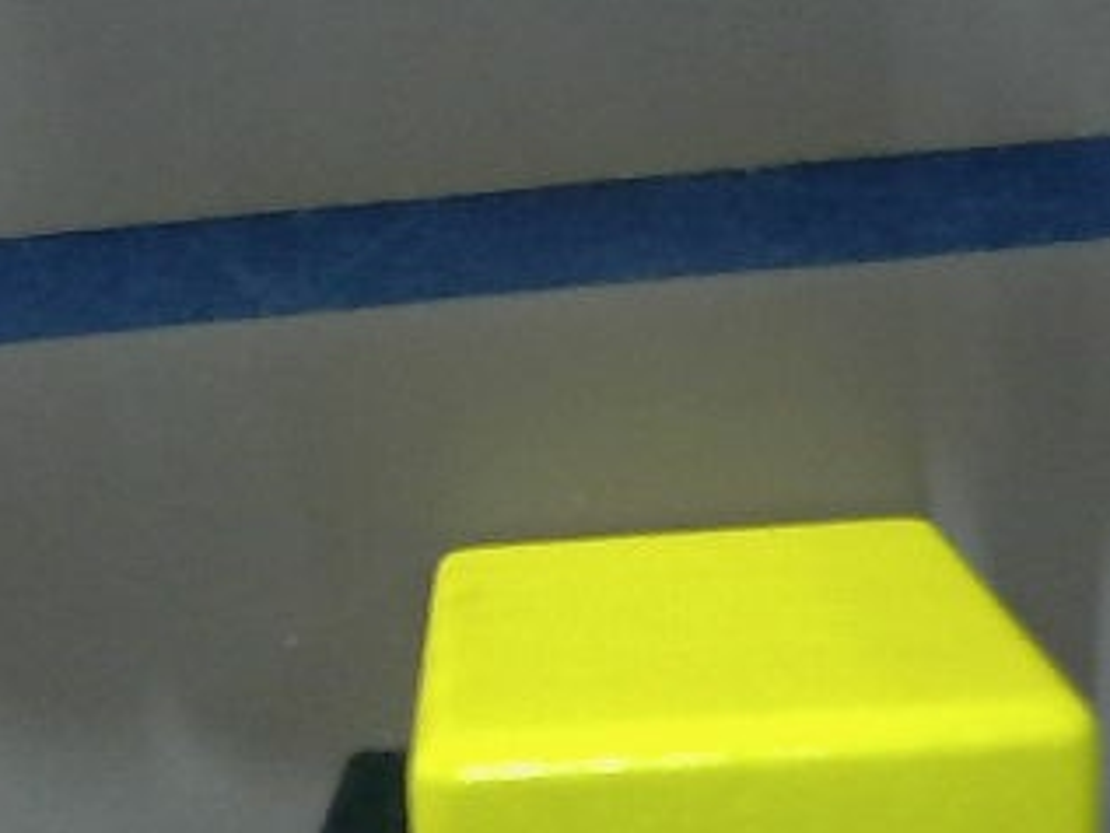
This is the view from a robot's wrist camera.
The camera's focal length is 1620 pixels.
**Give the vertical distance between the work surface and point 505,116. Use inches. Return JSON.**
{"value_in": 0.0}

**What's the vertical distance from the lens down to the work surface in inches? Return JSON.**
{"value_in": 6.1}

